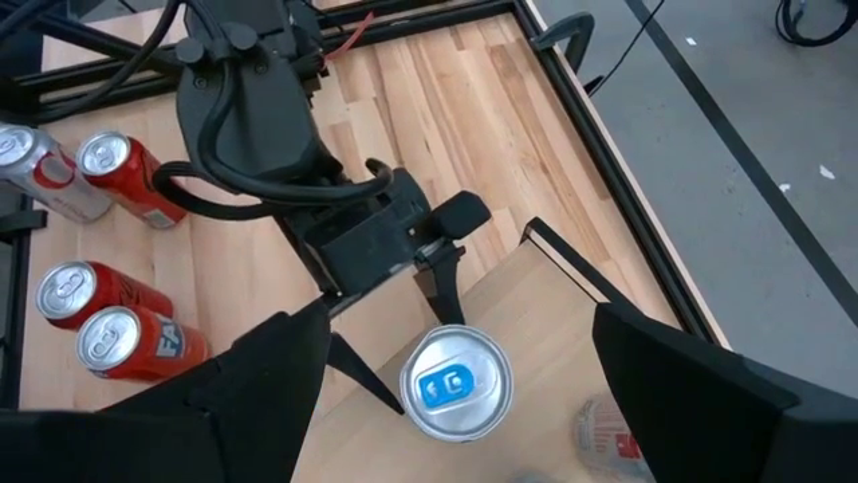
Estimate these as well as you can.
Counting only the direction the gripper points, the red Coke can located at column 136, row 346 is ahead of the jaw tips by 21.6 cm.
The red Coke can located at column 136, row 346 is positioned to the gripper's left.
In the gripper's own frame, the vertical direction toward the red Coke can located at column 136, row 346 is down.
